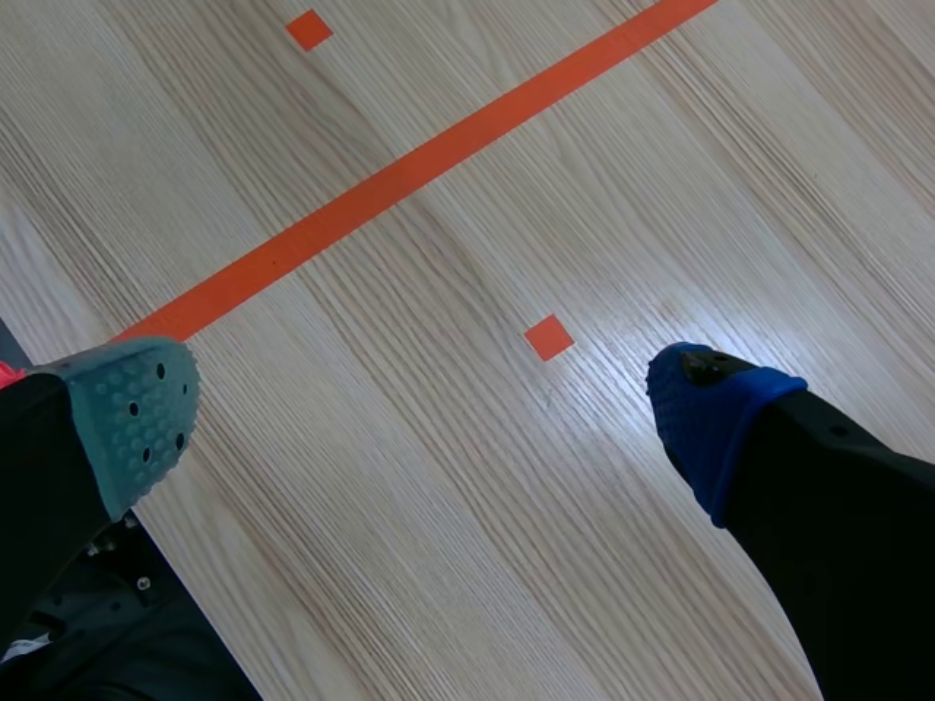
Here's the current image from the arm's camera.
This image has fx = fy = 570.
**Is the small orange square at (x=547, y=336)'s width bigger than 1 centimeter?**
Yes.

**If I'm looking through this camera, how far away is the small orange square at (x=547, y=336)? Report lengths in centimeters. No need to be exact.**
31 centimeters.

